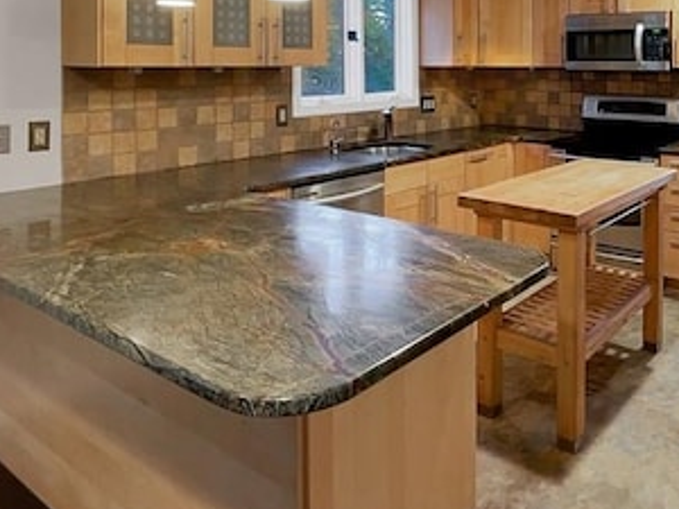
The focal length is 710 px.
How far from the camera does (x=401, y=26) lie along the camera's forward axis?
4825mm

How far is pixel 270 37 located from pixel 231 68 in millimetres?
359

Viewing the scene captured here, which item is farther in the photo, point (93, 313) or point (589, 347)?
point (589, 347)

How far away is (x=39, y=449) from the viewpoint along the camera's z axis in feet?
8.36

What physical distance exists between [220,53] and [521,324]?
1.77 m

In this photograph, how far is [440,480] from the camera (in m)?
1.87

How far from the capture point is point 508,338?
2.78 metres

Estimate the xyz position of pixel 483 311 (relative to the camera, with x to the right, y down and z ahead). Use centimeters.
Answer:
(29, 11, 137)

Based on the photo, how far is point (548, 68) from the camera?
510 cm

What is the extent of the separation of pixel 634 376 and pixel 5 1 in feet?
9.76

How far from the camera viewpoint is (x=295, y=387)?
109cm

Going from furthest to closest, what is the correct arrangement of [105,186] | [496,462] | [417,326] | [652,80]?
[652,80], [105,186], [496,462], [417,326]

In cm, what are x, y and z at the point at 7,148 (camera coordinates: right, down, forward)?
(-122, -41, 301)

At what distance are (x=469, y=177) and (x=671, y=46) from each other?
152 centimetres

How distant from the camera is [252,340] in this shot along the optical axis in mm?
1295

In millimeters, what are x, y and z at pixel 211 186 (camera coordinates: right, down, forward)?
(-503, -288, 3109)

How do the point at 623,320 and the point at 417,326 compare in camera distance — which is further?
the point at 623,320

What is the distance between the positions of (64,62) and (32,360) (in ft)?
4.05

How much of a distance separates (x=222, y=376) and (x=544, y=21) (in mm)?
4323

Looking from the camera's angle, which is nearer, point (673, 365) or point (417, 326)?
point (417, 326)

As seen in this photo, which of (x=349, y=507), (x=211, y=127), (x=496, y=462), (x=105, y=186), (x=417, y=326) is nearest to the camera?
(x=417, y=326)

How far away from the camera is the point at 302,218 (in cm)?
233

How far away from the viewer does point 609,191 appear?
274 cm
